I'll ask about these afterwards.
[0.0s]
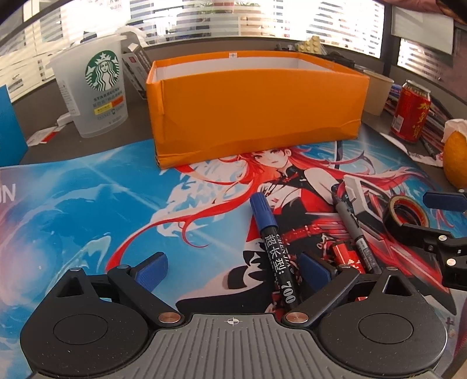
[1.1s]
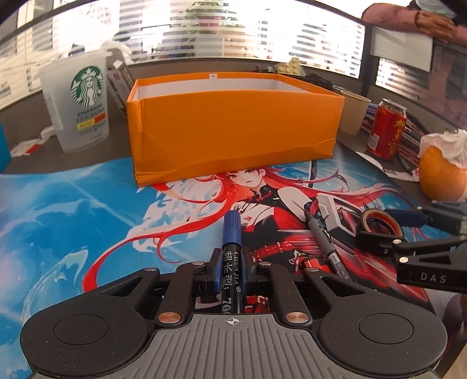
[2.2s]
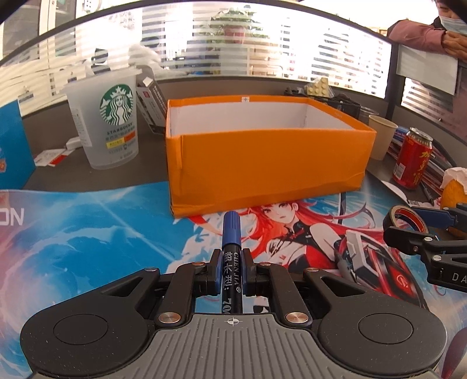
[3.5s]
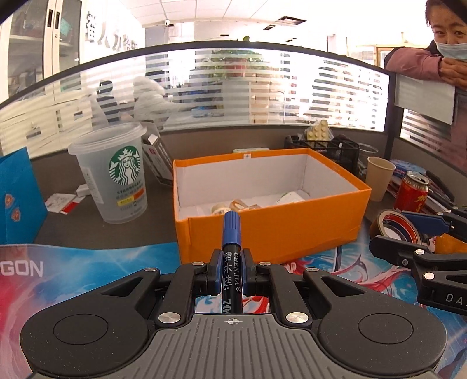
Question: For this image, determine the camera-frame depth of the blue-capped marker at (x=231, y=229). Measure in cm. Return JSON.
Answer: {"result_cm": 16.1}

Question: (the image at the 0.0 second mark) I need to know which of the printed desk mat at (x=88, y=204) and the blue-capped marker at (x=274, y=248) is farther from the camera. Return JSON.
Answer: {"result": "printed desk mat"}

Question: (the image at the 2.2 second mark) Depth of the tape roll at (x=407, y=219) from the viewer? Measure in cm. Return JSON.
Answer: {"result_cm": 17.8}

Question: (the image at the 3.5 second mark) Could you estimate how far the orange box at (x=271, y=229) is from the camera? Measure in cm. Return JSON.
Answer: {"result_cm": 26.1}

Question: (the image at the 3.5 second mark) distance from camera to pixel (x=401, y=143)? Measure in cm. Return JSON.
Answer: {"result_cm": 55.1}

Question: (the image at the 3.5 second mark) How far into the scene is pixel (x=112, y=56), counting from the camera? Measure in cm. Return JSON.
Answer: {"result_cm": 37.5}

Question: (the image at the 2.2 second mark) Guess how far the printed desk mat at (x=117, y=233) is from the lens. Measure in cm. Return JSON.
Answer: {"result_cm": 23.1}

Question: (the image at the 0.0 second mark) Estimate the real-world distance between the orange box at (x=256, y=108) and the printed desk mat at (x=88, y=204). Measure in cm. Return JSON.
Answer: {"result_cm": 21.5}

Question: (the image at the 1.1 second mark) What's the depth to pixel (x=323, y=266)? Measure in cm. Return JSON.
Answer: {"result_cm": 16.1}

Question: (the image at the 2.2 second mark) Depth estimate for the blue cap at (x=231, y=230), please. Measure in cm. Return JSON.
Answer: {"result_cm": 16.1}

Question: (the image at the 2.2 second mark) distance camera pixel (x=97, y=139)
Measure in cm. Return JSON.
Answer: {"result_cm": 31.5}

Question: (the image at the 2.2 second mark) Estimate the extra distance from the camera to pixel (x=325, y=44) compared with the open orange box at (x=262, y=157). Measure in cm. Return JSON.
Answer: {"result_cm": 20.2}

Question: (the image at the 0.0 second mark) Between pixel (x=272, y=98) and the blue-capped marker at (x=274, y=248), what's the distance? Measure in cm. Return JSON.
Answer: {"result_cm": 15.7}

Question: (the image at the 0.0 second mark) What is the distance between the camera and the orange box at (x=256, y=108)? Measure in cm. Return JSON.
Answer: {"result_cm": 21.7}

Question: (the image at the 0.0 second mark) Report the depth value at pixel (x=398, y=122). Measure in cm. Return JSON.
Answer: {"result_cm": 29.8}

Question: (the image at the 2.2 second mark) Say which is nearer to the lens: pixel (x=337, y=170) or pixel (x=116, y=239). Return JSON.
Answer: {"result": "pixel (x=116, y=239)"}

